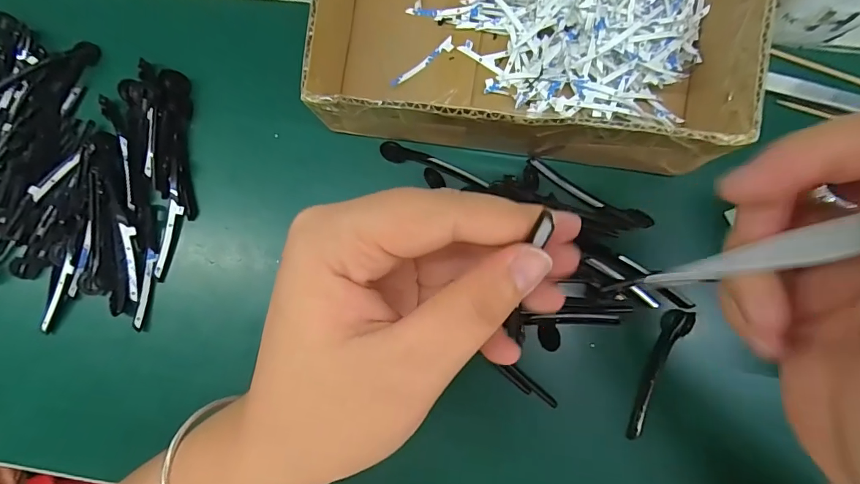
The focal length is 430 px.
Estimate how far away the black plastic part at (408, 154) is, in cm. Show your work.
Edge pixels: (379, 147), (488, 187)
Real size ≈ 6.6 cm
Apparent size = √((488 − 379)² + (187 − 147)²) = 116 px
Depth = focal length × real size ÷ apparent size = 430 × 6.6 ÷ 116 = 24.5 cm
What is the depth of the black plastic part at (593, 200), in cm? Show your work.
Edge pixels: (527, 160), (652, 225)
Real size ≈ 7.9 cm
Apparent size = √((652 − 527)² + (225 − 160)²) = 141 px
Depth = focal length × real size ÷ apparent size = 430 × 7.9 ÷ 141 = 24.1 cm
